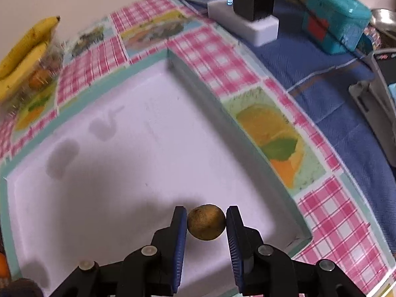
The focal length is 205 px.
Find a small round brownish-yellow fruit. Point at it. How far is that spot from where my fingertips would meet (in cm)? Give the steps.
Where the fingertips would meet: at (205, 216), depth ≈ 12.9 cm
Small round brownish-yellow fruit: at (205, 221), depth ≈ 11.8 cm
Ahead = object depth - fingertip depth = 11.8 - 12.9 = -1.1 cm
Right of the fingertips ≈ 0.0 cm
Down from the fingertips ≈ 0.0 cm
Total distance = √(ahead² + right² + down²) = √((-1.1)² + 0.0² + 0.0²) = 1.1 cm
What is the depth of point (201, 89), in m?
0.183
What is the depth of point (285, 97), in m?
0.195
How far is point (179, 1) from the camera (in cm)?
30.7
